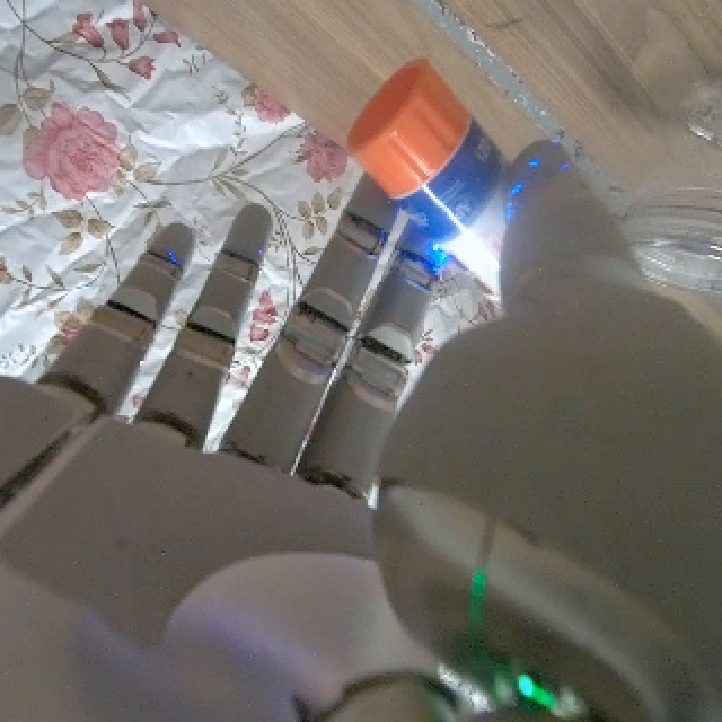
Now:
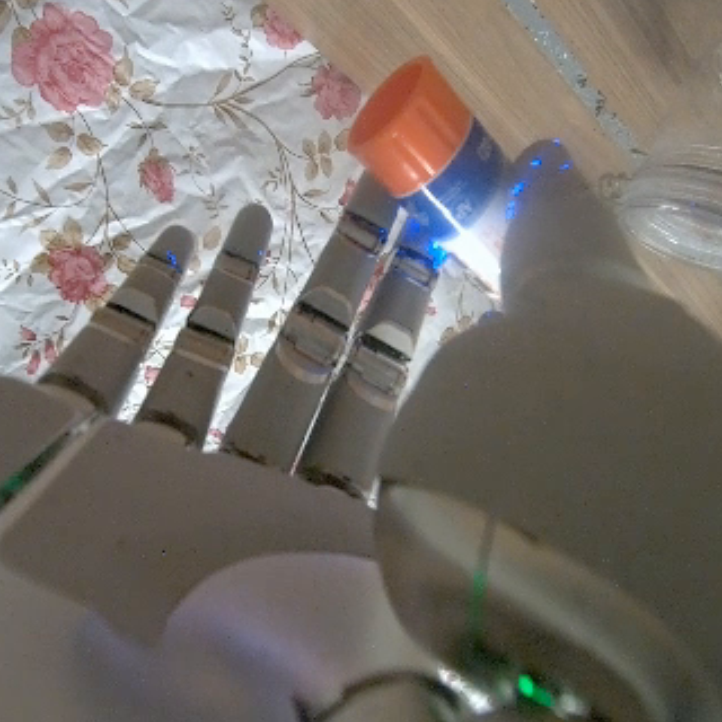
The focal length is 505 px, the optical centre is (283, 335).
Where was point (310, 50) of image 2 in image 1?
[298, 121]
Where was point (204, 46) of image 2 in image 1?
[200, 127]
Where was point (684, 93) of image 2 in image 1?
[655, 137]
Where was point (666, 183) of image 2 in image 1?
[655, 222]
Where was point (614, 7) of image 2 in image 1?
[586, 72]
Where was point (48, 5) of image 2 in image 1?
[56, 105]
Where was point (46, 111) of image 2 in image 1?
[56, 201]
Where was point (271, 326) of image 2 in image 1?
hidden
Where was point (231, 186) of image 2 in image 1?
hidden
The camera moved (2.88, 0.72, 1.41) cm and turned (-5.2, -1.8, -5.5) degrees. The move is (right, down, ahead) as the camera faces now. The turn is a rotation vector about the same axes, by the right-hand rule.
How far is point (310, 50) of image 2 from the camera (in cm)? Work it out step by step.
Same point in image 1: (298, 121)
Lens distortion: small, but non-square pixels can throw off triangulation
Estimated depth ≈ 52.5 cm
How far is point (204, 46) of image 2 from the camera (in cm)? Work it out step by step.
Same point in image 1: (200, 127)
Lens distortion: small, but non-square pixels can throw off triangulation
Estimated depth ≈ 48.1 cm
